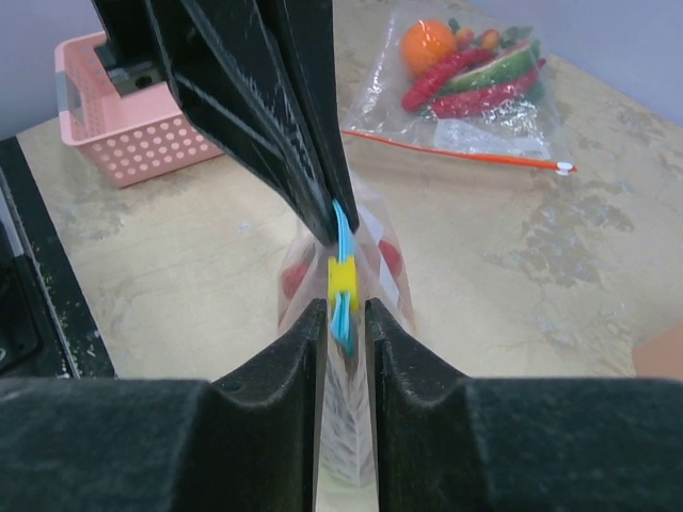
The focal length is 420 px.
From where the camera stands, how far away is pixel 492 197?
18.91 inches

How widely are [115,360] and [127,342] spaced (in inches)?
0.73

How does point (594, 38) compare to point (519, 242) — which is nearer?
point (519, 242)

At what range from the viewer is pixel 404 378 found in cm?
7.8

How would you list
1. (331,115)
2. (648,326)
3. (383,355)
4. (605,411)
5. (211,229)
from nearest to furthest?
(605,411), (383,355), (331,115), (648,326), (211,229)

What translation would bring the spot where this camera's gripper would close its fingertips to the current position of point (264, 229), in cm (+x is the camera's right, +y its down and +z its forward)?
(-9.4, -5.1, 32.2)

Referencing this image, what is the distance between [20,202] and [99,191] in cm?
10.0

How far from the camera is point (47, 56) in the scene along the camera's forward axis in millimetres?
572

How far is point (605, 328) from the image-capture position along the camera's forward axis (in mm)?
395

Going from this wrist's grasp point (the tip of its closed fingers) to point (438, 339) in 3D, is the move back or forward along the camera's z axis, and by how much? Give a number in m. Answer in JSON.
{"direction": "forward", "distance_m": 0.248}

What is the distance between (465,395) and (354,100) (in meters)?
0.59

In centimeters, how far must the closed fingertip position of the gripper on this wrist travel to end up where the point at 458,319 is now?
28.1

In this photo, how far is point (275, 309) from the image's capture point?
42.0 cm

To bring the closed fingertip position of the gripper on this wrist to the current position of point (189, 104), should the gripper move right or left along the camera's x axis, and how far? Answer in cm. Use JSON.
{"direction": "left", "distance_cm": 5.8}

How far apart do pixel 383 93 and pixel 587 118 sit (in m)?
0.27

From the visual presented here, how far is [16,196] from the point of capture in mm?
520

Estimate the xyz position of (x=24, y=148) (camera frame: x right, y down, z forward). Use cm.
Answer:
(-44.0, -15.3, 56.1)

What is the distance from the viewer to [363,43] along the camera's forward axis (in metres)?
0.65

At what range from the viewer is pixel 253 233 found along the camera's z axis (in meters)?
0.47

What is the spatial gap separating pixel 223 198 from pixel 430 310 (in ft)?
0.90

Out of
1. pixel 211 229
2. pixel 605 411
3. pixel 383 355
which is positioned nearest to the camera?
pixel 605 411

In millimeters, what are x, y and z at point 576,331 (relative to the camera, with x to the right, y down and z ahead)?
(217, 66, 395)

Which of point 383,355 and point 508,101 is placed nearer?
point 383,355

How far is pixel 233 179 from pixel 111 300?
0.19 metres

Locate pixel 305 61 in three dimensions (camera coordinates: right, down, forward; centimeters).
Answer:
(-1.3, -5.9, 12.2)

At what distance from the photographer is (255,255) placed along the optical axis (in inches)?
17.88

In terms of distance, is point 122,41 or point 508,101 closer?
point 122,41
